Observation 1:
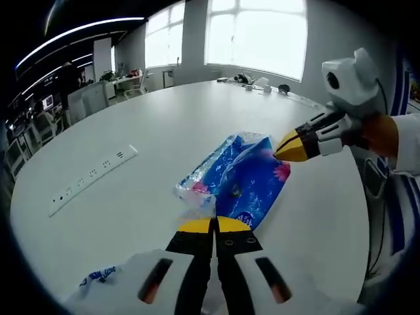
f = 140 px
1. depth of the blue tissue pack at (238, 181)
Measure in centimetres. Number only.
15.6
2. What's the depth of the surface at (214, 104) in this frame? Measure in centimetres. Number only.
58.6
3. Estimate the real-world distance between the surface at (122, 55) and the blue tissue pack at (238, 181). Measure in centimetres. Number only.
656.3
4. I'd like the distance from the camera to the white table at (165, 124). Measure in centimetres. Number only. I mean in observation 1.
40.9
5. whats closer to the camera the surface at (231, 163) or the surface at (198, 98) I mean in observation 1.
surface at (231, 163)
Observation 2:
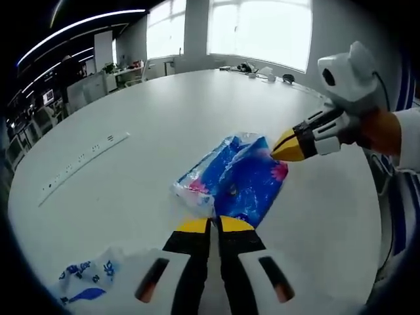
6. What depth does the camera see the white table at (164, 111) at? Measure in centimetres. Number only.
34.2
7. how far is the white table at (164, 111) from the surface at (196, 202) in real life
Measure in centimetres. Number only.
29.0
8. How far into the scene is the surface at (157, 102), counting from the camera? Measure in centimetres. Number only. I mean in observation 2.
40.0
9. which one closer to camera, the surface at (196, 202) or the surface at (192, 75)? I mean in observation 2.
surface at (196, 202)
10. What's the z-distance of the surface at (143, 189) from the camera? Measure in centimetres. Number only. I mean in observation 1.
21.4
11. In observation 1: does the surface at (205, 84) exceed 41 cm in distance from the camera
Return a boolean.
True
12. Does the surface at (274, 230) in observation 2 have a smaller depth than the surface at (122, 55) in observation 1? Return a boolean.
True
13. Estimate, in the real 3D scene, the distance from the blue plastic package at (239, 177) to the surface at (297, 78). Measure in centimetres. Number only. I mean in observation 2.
206.1
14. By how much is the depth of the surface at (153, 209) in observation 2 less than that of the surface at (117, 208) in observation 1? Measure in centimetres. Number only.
3.1
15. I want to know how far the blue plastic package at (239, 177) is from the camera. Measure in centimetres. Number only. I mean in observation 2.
16.6
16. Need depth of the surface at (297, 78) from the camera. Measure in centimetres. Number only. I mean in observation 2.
146.5
